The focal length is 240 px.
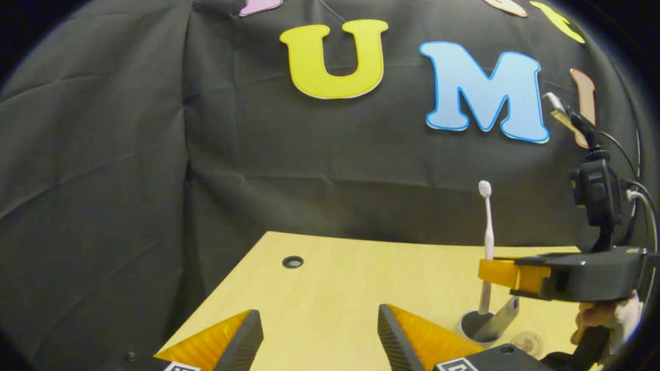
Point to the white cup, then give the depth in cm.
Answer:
[469, 324], 27.9 cm

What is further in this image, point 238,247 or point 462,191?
point 238,247

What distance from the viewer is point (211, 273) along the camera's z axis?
34.67 inches

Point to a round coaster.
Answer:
(525, 344)

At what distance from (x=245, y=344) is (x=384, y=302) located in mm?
422

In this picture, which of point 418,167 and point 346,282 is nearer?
point 346,282

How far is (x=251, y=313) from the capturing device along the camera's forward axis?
12.3 centimetres

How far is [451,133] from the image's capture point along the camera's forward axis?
2.005 feet

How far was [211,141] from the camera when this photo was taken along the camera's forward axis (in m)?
0.828

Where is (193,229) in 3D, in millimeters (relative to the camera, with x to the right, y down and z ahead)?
(-576, 197, 853)

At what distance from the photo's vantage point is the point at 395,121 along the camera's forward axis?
65.5cm

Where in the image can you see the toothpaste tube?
(503, 314)

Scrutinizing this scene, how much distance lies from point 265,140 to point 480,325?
0.834 metres

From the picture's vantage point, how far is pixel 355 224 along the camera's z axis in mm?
782

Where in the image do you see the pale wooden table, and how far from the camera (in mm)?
[325,290], 481 mm

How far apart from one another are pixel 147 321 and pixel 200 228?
51.1 cm

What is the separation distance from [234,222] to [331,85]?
0.686m

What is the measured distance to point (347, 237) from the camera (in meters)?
0.804

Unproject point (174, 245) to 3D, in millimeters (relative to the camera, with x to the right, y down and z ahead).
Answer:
(-609, 252, 745)

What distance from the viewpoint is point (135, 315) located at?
47.8 centimetres

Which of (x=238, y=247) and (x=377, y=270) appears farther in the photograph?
(x=238, y=247)
